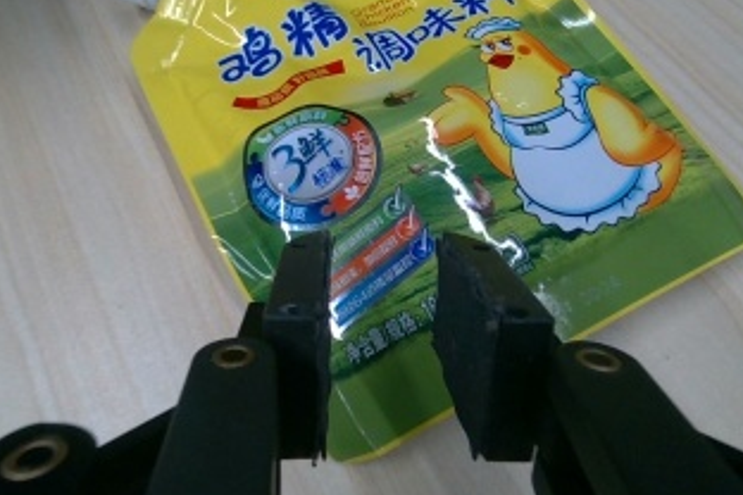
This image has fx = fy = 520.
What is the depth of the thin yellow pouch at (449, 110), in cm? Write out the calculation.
Actual size ≈ 14.3 cm
Opposite edges: (217, 244), (601, 24)
Size in the image = √((601 - 217)² + (244 - 24)²) = 443 px
Distance = focal length · actual size / size in the image = 520 · 14.3 / 443 = 16.8 cm
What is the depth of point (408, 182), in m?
0.14
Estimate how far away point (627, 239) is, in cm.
13.8
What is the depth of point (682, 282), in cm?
14.0
